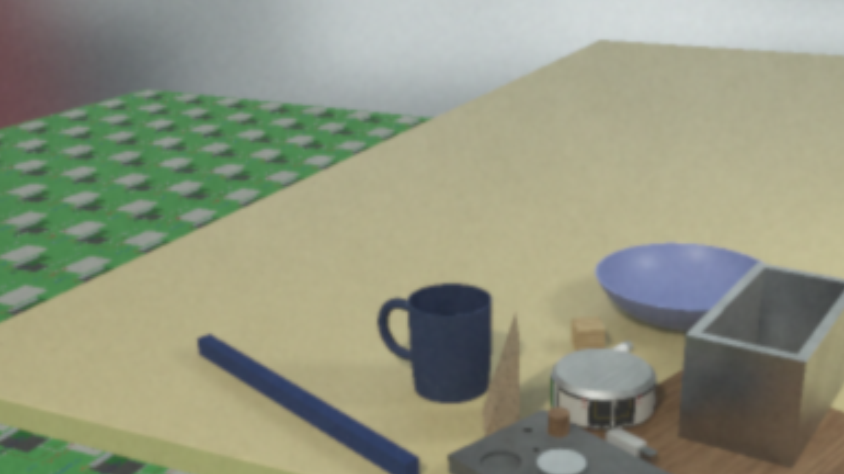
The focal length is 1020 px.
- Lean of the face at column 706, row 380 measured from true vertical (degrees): 0
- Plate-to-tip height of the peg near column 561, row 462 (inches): 0.3
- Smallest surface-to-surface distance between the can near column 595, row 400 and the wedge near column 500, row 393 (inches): 1.1
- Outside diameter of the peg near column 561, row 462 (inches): 1.3
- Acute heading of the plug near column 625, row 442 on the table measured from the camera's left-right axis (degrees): 52
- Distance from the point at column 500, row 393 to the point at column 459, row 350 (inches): 2.5
